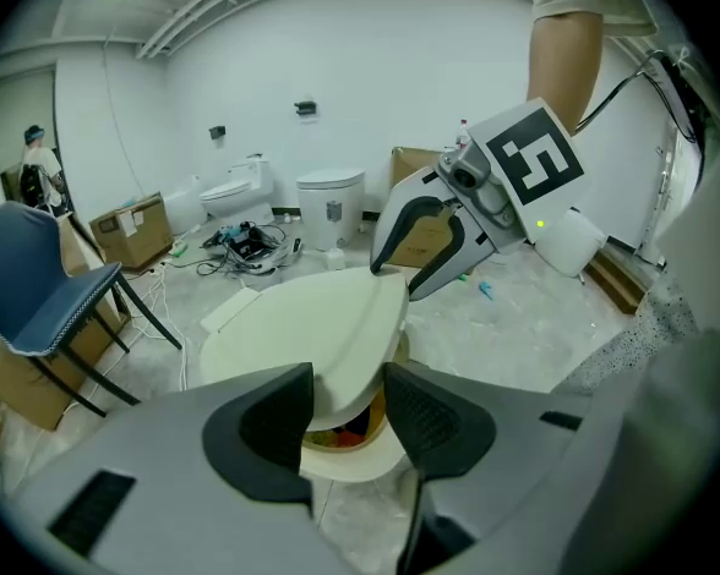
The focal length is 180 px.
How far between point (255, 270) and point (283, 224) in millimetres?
897

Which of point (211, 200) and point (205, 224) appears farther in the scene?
point (205, 224)

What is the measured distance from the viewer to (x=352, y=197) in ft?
3.726

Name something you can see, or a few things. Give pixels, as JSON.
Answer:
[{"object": "lid", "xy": [315, 321]}, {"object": "blue chair", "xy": [26, 272]}]

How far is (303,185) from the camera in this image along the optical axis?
3.105ft

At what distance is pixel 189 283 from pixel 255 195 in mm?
960

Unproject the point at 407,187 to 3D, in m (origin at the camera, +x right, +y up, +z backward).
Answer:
(0.045, 0.093, -0.159)

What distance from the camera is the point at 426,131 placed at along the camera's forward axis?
4.062 ft

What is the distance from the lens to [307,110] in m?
1.220

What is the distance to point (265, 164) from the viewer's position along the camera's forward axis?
139.4 centimetres

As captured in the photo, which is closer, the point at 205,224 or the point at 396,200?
the point at 396,200

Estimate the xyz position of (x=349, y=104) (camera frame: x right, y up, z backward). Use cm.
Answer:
(-6.7, 156.7, -117.7)

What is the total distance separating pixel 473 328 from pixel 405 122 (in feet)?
5.364

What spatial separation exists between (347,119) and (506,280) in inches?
70.33

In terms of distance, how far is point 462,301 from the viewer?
89.9 cm

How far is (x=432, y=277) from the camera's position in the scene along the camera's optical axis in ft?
0.563

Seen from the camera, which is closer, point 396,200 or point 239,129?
point 396,200

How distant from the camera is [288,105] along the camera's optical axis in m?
1.206
